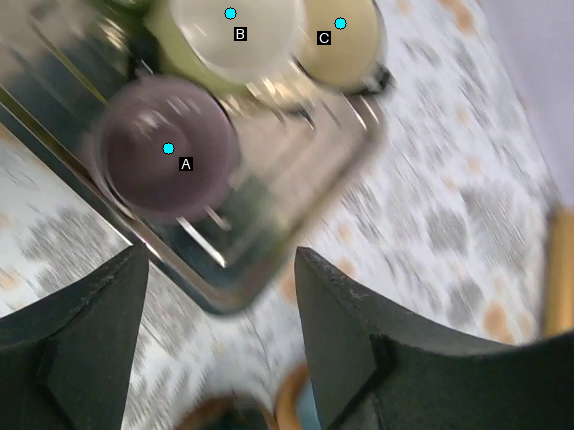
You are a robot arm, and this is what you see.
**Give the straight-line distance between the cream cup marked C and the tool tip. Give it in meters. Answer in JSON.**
{"result_m": 0.231}

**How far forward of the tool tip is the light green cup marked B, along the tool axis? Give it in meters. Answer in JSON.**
{"result_m": 0.160}

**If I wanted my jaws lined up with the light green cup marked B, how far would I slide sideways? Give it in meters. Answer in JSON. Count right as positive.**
{"right_m": 0.004}

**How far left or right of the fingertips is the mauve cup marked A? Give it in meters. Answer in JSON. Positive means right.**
{"right_m": -0.034}

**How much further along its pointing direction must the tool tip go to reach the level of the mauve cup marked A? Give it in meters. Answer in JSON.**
{"result_m": 0.117}

